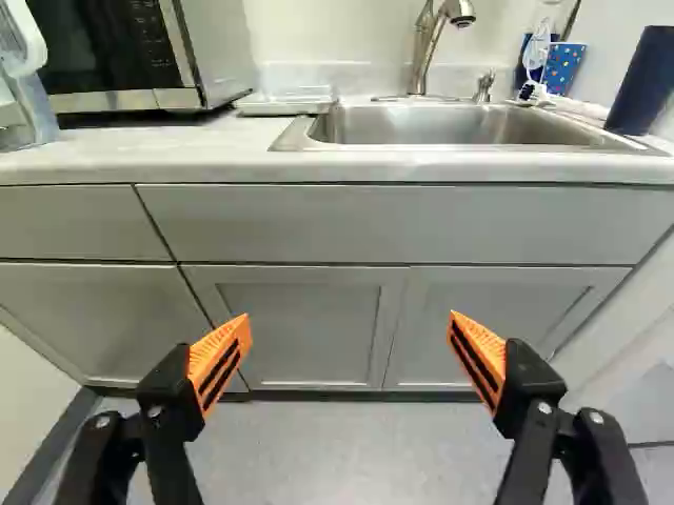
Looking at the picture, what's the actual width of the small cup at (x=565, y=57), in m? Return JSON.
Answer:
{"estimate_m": 0.079}
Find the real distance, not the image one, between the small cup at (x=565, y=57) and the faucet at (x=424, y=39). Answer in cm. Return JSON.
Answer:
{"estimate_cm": 35.9}
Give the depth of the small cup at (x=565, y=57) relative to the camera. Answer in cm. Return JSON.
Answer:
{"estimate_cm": 61.7}
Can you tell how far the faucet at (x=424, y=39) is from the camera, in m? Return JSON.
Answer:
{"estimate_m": 0.652}
